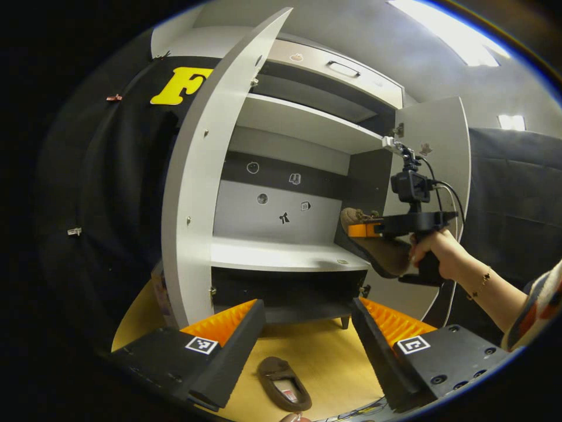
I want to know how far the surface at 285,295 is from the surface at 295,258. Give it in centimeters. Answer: 21.2cm
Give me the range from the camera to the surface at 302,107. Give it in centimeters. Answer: 43.5cm
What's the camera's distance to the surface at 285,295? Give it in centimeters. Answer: 61.9cm
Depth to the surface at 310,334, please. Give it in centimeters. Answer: 54.0cm
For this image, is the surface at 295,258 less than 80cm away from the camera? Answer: yes
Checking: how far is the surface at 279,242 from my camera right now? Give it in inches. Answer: 26.6in
